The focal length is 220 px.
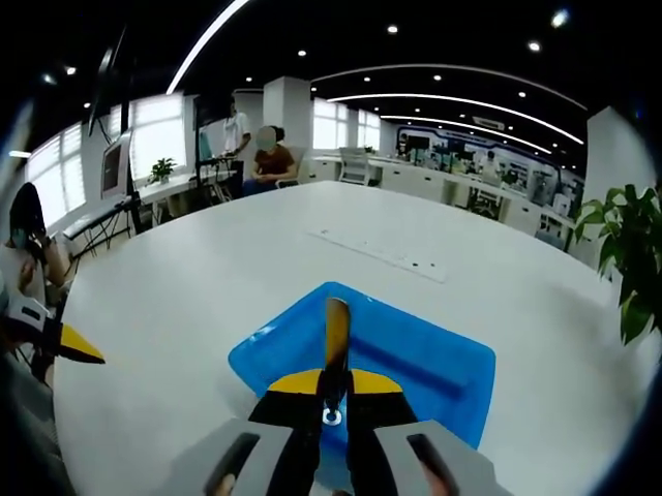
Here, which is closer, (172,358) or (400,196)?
(172,358)

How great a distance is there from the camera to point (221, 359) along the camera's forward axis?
7.06 inches

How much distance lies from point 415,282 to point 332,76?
14.293ft

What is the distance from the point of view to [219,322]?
22.1 centimetres

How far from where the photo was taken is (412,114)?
4.317 metres

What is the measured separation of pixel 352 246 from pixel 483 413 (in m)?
0.337

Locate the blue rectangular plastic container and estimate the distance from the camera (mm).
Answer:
(414, 350), 165 mm

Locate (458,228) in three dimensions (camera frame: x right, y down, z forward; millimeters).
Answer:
(335, -94, 513)

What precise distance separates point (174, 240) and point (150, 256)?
8.2 centimetres

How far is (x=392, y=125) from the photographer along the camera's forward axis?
4.807 meters

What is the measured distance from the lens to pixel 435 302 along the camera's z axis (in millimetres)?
262

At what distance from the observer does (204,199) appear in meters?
1.707

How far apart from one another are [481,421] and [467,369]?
0.182 ft

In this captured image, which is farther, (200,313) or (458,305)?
(458,305)

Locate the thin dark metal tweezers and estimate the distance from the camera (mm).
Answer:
(337,324), 81 mm

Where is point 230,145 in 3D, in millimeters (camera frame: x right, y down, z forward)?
(-1136, -1301, 1936)

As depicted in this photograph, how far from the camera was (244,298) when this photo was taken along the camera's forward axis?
0.859 ft

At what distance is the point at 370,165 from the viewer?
2.478m
